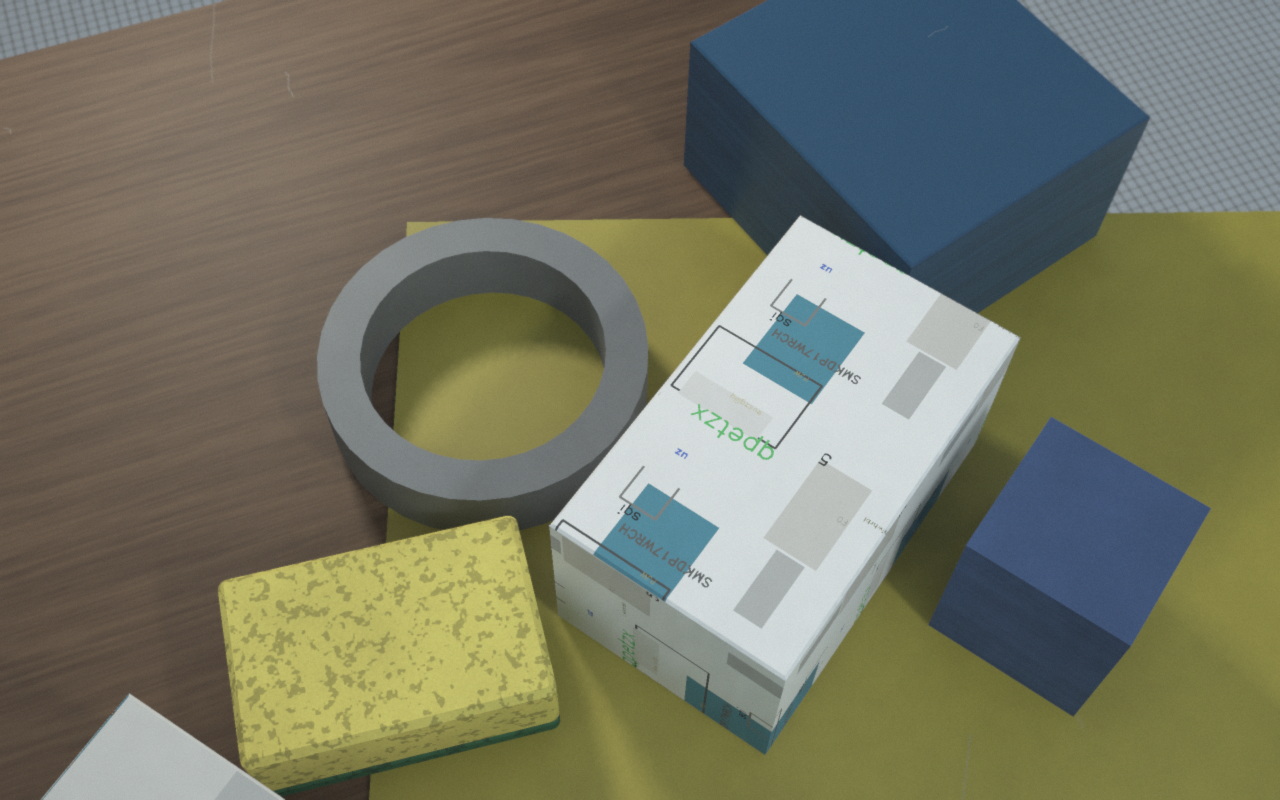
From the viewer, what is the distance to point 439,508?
0.45 meters

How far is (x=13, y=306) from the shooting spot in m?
0.51

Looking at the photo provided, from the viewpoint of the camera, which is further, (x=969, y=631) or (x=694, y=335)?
(x=694, y=335)

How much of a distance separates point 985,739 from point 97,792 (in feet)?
0.79

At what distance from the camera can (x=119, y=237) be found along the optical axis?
0.52 meters

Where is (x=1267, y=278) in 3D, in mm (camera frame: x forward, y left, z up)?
(515, -213, 41)

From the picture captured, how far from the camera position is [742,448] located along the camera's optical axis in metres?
0.41

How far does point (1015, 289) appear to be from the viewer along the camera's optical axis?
0.51 metres

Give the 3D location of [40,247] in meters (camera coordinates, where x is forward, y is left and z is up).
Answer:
(0.519, 0.205, 0.052)

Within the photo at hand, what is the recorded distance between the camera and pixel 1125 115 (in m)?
0.47

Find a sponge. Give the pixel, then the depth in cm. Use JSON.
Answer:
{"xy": [386, 657], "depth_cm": 41.2}

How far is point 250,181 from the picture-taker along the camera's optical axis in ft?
1.75

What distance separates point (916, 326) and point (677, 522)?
92 mm

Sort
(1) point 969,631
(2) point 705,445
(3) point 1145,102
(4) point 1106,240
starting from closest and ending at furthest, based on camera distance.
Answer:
1. (2) point 705,445
2. (1) point 969,631
3. (4) point 1106,240
4. (3) point 1145,102

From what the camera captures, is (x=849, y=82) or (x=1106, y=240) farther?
(x=1106, y=240)

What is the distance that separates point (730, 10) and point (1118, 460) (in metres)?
0.25

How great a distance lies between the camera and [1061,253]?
0.51 m

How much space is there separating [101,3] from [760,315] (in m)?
1.33
